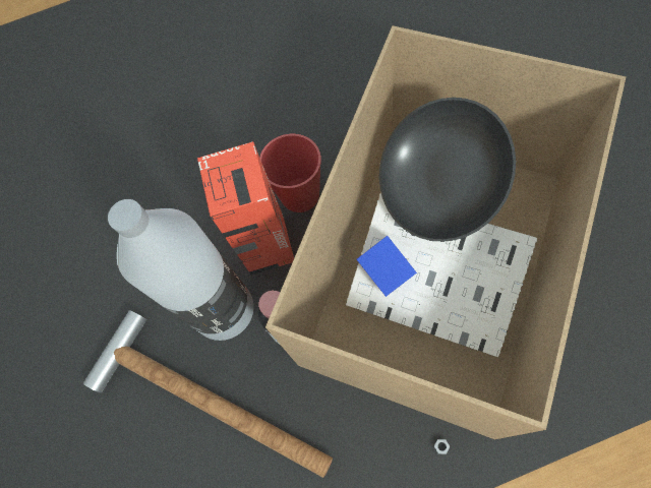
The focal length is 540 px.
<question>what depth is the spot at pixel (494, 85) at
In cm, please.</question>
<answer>65.1</answer>
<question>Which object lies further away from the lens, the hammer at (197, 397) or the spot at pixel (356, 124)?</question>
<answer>hammer at (197, 397)</answer>
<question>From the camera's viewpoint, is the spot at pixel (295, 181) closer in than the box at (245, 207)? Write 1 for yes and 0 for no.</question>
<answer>0</answer>
